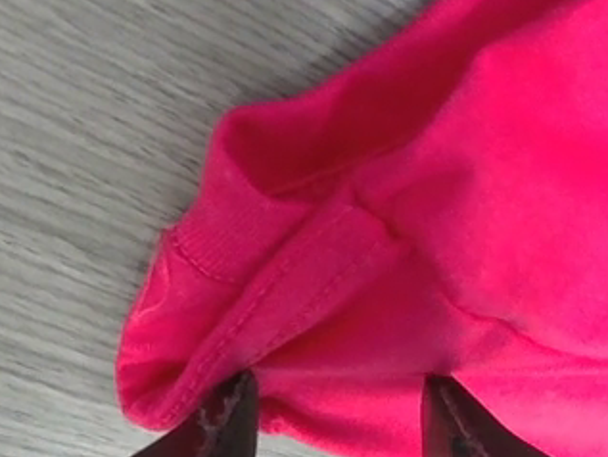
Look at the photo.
What is the depth value of point (x=280, y=227), in mm?
Approx. 132 millimeters.

Quick one: depth of point (x=480, y=173), in mm?
Approx. 128 millimeters.

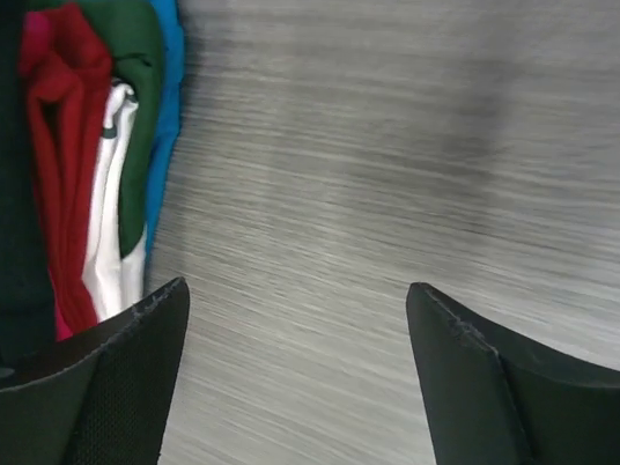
What is the depth value of point (x=361, y=115), in mm?
Approx. 174 millimeters.

Quick one: depth of point (x=491, y=338), in mm?
Approx. 93 millimeters.

